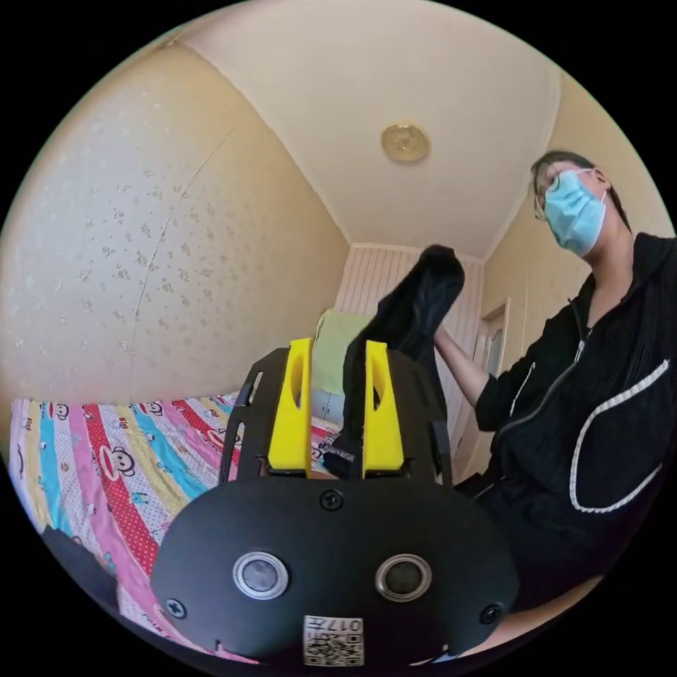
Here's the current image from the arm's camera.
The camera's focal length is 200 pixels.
Is the point at x=425, y=206 more distant from the camera than 3.1 m? True or false?
Answer: false
For this photo, is the point at x=317, y=319 or the point at x=238, y=300 closer to the camera?
Answer: the point at x=238, y=300
Along the viewing direction, how far away is the point at x=398, y=202?
Answer: 1.78 m
